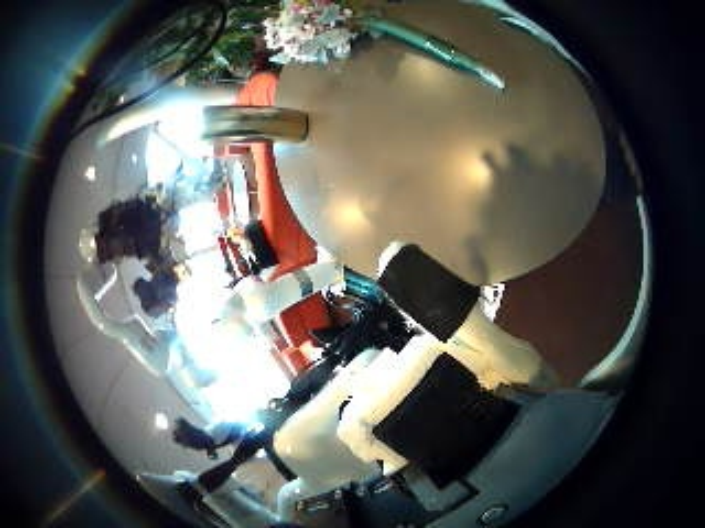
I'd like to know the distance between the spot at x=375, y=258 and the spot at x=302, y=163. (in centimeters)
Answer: about 34.9 cm
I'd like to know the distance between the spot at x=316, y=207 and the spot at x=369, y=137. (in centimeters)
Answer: about 24.2 cm
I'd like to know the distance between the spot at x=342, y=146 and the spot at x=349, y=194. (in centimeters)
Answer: about 11.5 cm
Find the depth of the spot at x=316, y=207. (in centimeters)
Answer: about 46.1 cm
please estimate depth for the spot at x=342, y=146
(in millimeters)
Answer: about 330 mm
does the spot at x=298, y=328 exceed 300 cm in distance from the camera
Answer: no
